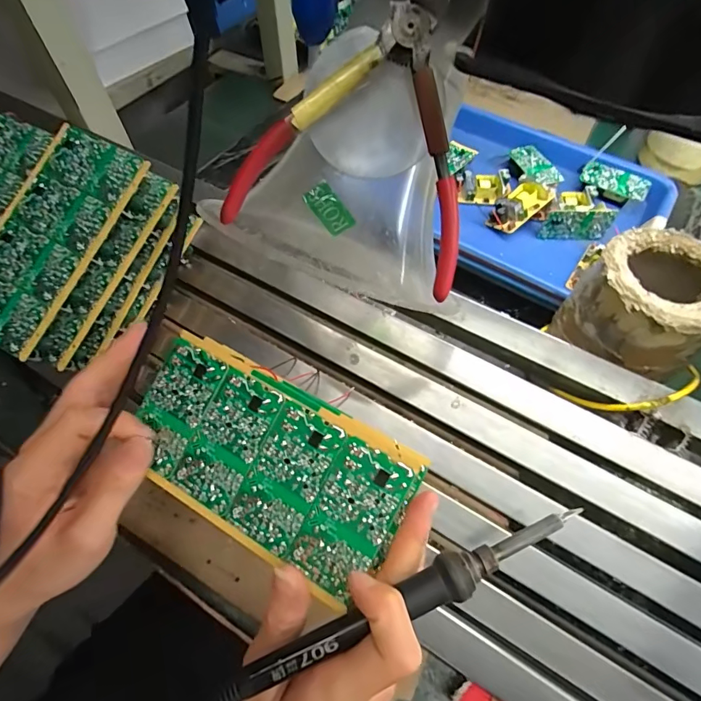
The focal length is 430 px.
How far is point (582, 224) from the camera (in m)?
0.475
